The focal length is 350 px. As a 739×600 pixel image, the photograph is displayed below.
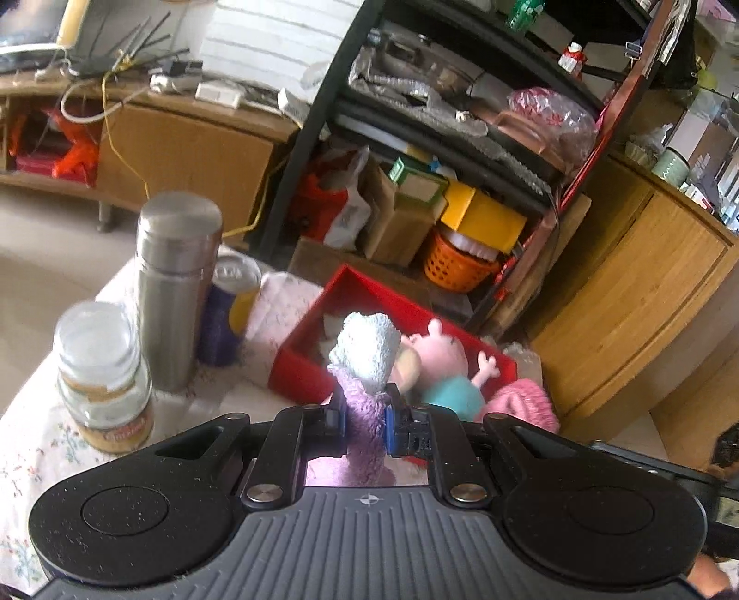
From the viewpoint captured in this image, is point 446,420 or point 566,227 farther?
point 566,227

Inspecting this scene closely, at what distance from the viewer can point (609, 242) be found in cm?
76.5

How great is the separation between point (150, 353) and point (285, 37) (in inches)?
34.05

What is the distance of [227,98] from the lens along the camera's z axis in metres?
0.593

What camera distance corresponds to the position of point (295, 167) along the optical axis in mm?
620

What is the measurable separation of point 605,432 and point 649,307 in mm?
380

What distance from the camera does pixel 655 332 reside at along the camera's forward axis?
0.571m

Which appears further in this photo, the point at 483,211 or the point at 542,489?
the point at 483,211

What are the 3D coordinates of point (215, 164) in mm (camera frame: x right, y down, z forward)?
(-309, -299, 606)

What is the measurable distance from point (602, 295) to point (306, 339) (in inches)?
30.70

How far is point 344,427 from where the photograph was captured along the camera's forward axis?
0.103m

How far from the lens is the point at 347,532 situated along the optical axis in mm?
51

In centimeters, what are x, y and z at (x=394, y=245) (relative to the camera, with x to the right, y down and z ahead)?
(6.5, -16.7, 86.2)

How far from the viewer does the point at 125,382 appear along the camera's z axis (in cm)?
18.0

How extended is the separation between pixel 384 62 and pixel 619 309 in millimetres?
763

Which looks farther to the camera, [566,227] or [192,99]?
[566,227]

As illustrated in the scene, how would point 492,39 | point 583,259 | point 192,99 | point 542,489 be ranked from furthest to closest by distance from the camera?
point 583,259
point 192,99
point 492,39
point 542,489

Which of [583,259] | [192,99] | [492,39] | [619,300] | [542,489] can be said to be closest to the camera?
[542,489]

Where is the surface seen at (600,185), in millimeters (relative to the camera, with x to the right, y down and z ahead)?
(712, -387, 834)

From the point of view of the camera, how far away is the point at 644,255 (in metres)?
0.644

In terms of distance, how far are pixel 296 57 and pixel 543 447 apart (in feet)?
3.210

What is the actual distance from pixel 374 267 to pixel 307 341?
0.944ft

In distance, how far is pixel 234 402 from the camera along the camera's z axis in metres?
0.310
